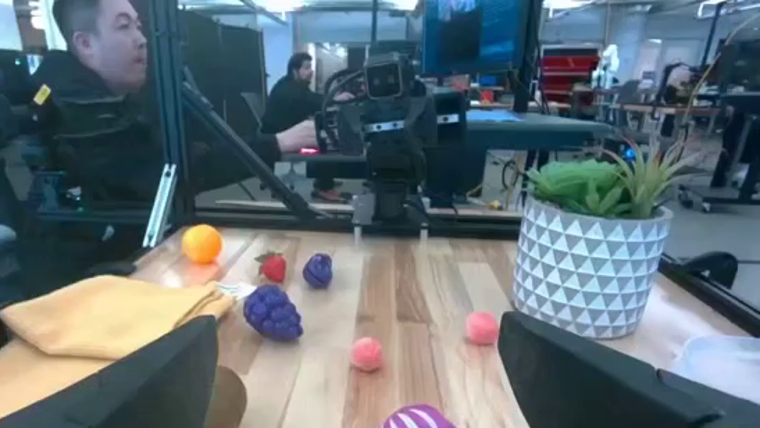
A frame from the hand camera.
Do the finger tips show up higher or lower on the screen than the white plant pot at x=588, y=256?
lower

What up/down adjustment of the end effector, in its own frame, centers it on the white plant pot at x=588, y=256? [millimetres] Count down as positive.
96

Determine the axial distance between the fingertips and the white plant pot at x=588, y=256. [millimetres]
302

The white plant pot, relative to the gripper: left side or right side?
right

